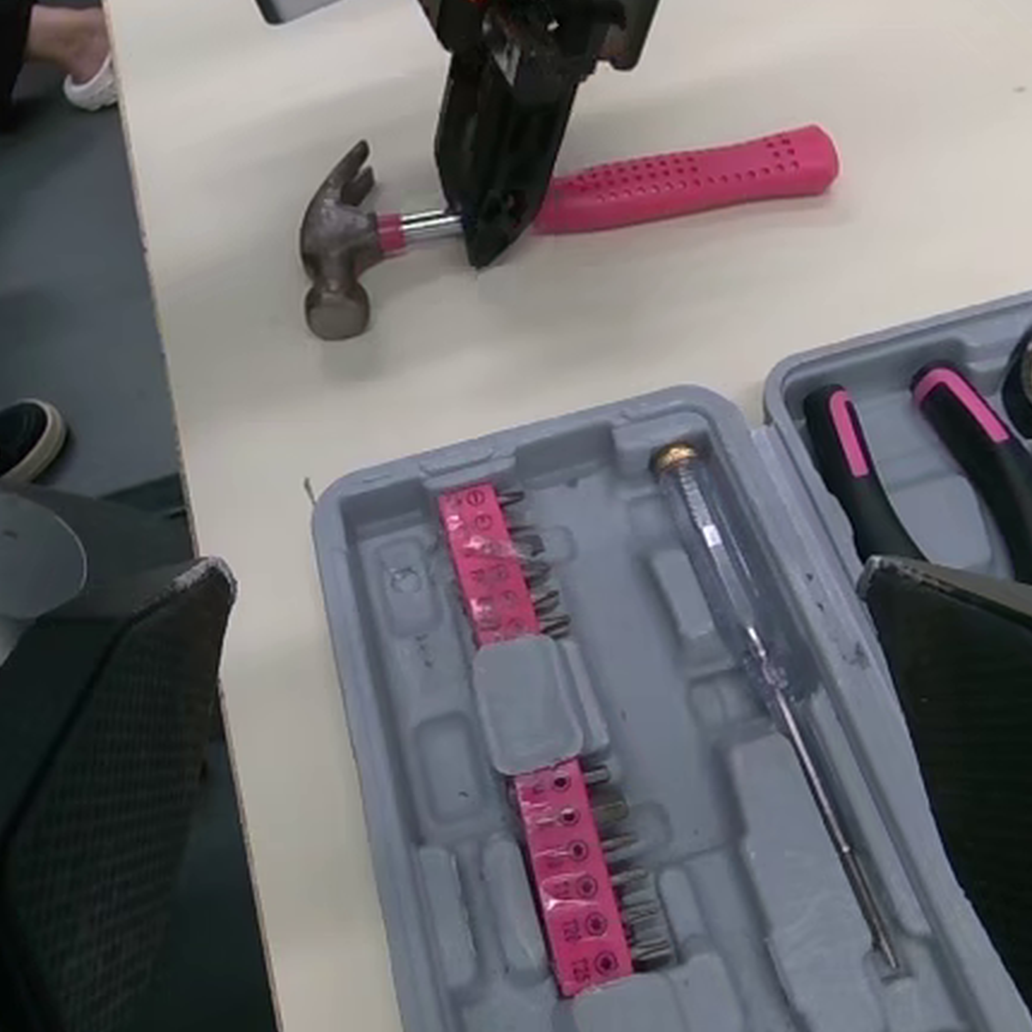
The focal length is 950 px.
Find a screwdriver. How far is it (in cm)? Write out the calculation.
Location: (721, 567)
Opposite edges: (672, 446), (876, 951)
Size in pixels = √((876 − 672)² + (951 − 446)²) = 545 px
Actual size ≈ 12.8 cm
Distance = focal length × actual size ÷ size in pixels = 950 × 12.8 ÷ 545 = 22.3 cm
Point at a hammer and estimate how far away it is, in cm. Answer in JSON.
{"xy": [346, 238], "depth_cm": 30.9}
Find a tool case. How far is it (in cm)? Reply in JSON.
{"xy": [774, 982], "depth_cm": 19.6}
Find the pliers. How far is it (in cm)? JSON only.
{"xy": [1023, 502], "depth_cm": 23.5}
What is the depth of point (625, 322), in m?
0.291
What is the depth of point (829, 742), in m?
0.214
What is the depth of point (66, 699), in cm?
6.7
